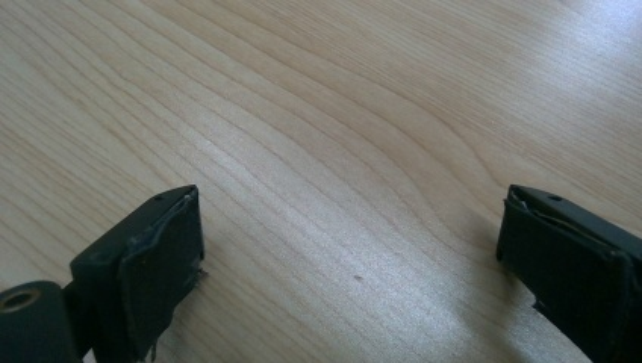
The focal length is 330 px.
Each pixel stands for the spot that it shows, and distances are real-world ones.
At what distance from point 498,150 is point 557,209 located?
49 mm

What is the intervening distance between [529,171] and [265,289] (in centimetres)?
9.5

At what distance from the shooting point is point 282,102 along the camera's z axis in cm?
12.7

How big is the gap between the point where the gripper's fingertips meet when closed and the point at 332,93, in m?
0.044

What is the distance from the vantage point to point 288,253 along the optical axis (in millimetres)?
100

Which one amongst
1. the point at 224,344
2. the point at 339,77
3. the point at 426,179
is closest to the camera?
the point at 224,344

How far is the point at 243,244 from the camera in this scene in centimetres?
10.1

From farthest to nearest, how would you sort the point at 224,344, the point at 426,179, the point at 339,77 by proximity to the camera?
the point at 339,77
the point at 426,179
the point at 224,344

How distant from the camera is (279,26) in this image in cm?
14.6

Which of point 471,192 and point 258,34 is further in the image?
point 258,34

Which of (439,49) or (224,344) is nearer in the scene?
(224,344)

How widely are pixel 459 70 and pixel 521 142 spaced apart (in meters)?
0.039

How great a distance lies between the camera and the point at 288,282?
0.096m

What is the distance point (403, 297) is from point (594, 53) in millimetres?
133

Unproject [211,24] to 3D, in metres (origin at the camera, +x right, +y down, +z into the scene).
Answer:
(-0.049, -0.071, 0.148)

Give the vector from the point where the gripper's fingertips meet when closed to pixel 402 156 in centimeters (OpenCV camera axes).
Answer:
(2.0, -1.5, 0.3)

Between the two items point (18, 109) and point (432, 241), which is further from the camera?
point (18, 109)

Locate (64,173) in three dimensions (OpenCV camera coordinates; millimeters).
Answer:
(-89, -3, 113)

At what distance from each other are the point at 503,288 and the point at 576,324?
27mm

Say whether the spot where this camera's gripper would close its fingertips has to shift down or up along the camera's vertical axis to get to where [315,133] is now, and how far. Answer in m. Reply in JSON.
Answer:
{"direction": "up", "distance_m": 0.024}

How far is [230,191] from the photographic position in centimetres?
11.0

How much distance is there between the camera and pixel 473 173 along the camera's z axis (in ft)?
0.367

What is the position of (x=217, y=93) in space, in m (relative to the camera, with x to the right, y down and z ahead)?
(-0.041, -0.035, 0.129)

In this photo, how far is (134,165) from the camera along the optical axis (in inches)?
4.51

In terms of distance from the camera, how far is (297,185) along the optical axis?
0.362ft

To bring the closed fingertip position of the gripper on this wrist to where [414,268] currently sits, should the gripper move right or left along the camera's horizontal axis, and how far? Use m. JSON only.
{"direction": "right", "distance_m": 0.019}

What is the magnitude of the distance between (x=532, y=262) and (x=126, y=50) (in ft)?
0.544
